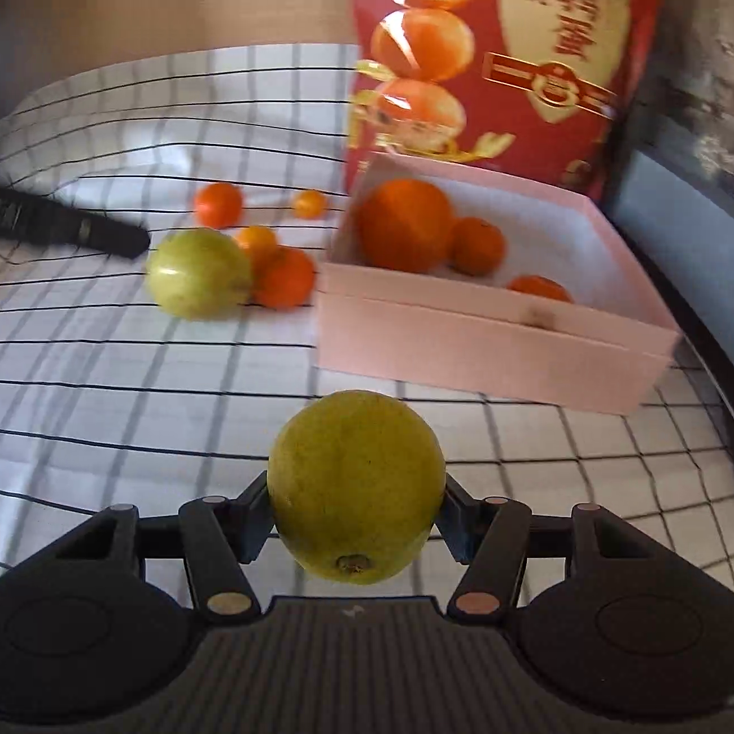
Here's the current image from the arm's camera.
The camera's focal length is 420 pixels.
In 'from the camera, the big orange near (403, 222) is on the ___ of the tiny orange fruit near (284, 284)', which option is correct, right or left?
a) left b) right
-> b
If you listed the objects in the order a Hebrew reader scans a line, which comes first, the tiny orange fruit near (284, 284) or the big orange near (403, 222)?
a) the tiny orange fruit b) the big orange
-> b
